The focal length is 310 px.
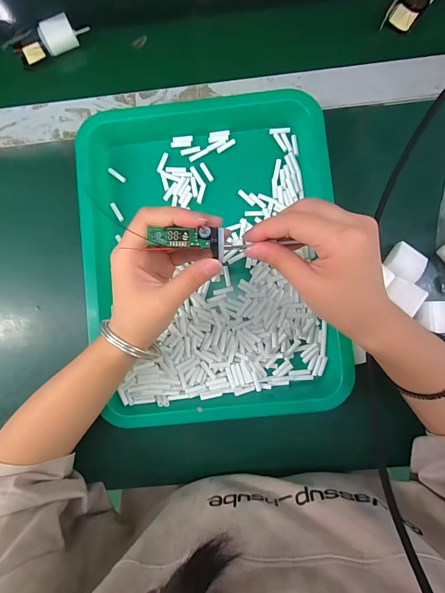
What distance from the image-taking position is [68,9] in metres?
0.86

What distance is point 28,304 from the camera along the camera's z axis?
35.1 centimetres

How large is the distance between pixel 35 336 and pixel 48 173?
0.19m

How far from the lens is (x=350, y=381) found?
0.31 metres

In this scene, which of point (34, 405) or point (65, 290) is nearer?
point (34, 405)

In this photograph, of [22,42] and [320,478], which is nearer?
[320,478]

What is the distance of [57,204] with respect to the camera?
35.9cm

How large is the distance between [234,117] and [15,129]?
25.8 centimetres

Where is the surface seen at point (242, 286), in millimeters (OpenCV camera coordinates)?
(21, -11, 342)

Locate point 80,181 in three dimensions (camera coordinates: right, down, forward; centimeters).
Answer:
(-15.1, -12.2, 33.0)

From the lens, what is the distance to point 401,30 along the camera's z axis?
0.37 metres

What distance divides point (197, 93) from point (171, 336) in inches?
11.15

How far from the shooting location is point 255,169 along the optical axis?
0.35 metres

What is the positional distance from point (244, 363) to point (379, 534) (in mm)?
171

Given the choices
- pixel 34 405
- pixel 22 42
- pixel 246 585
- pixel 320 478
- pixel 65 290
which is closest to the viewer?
pixel 246 585

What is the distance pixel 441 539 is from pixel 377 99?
42.4 centimetres

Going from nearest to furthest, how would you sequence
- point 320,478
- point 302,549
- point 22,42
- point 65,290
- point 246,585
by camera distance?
point 246,585, point 302,549, point 320,478, point 65,290, point 22,42

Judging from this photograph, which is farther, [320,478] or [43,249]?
[43,249]

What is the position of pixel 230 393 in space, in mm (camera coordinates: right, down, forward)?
(8, 101, 325)

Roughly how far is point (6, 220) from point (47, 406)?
229 millimetres

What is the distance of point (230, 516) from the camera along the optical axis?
0.843 feet

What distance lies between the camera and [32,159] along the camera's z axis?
0.36 m

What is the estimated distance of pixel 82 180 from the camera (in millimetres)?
331
